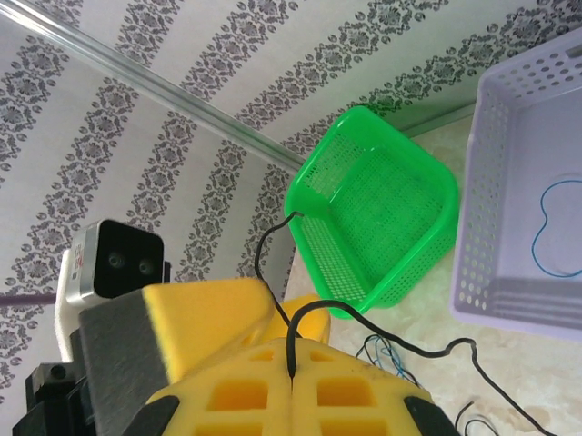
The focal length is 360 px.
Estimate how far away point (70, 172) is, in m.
0.66
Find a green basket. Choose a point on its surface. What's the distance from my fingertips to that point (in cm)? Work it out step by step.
Where the fingertips would meet: at (293, 356), depth ~ 9.3 cm
Green basket: at (376, 200), depth ~ 67.8 cm
Ahead = object depth - fingertip depth = 67.8 - 9.3 = 58.5 cm
Right of the fingertips ~ 16.2 cm
Down from the fingertips ~ -7.6 cm
Distance = sqrt(ahead**2 + right**2 + down**2) = sqrt(58.5**2 + 16.2**2 + (-7.6)**2) = 61.2 cm
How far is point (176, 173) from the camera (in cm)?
77.9
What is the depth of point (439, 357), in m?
0.47
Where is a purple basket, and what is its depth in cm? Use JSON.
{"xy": [526, 131], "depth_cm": 48.4}
